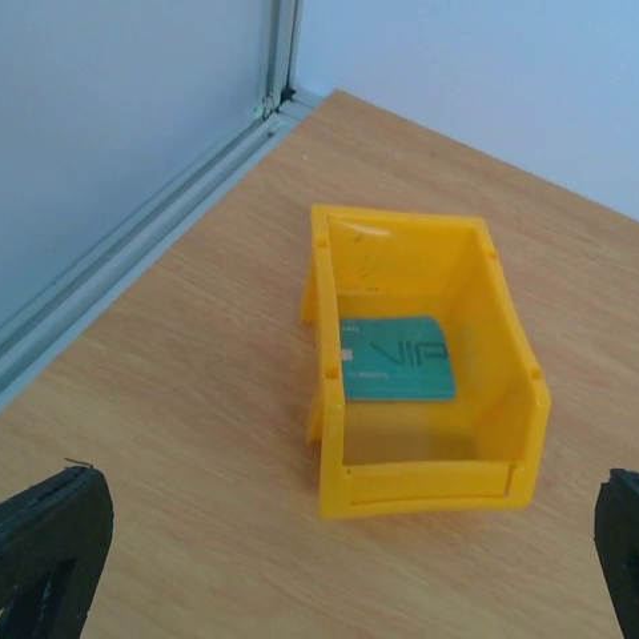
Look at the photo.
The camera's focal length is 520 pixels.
How much lateral travel brings the tool tip in line with the yellow bin at 497,418? [centimetres]
right 8.4
Would moving the gripper 10 cm in its pointing direction leave it still before the teal card at 397,360? Reply YES or NO.
YES
How far in front of the tool tip does the yellow bin at 497,418 sit along the gripper's pointing direction, ignoring sideways offset? [centimetres]
18.2
Left or right: where is the teal card at 397,360 relative to the jaws?
right
